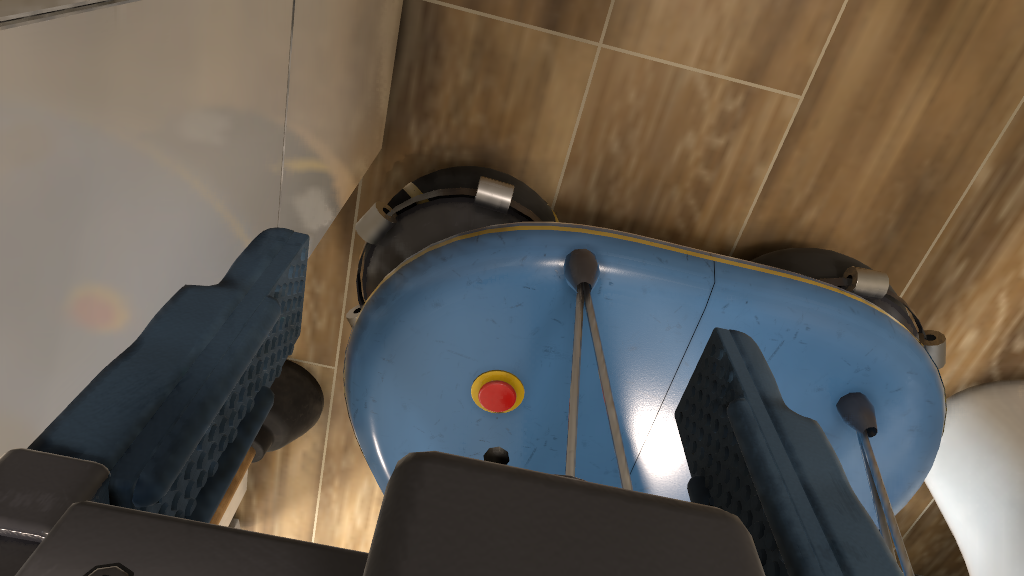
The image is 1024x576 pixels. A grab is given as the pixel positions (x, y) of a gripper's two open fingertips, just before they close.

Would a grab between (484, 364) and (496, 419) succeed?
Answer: Yes

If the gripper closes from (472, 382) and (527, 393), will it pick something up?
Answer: Yes

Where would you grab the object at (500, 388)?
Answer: [[466, 389], [530, 394]]

